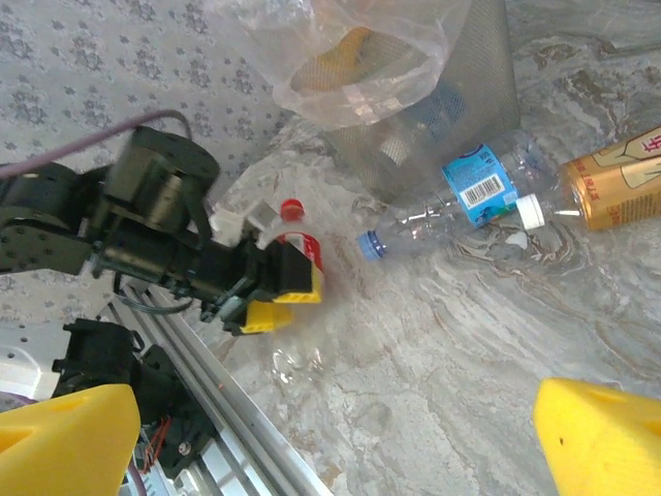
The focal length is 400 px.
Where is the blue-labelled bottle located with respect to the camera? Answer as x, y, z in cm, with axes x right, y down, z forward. (13.4, -5.4, 37.4)
